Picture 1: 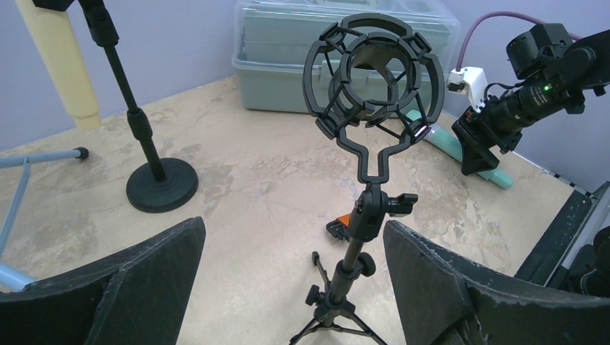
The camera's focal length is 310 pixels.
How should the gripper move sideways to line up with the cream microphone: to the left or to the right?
Left.
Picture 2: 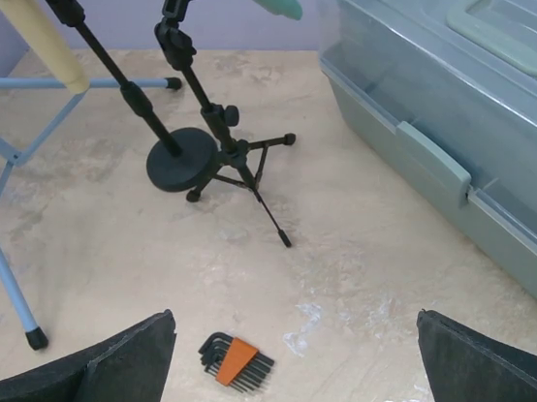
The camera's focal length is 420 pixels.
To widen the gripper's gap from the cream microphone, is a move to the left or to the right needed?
Right.
